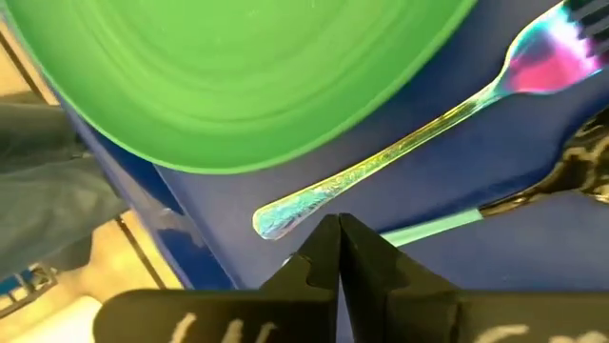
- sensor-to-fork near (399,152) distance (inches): 5.5
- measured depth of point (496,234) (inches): 5.2
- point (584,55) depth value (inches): 3.9
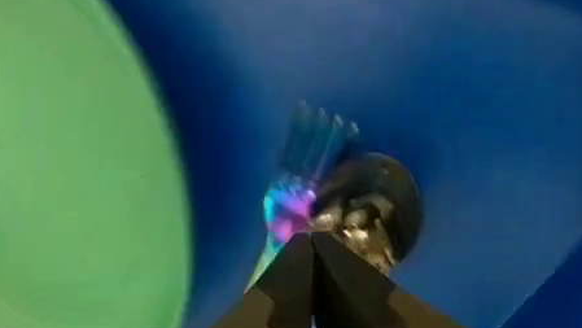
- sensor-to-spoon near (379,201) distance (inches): 6.3
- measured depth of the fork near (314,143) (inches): 6.9
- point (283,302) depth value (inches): 2.6
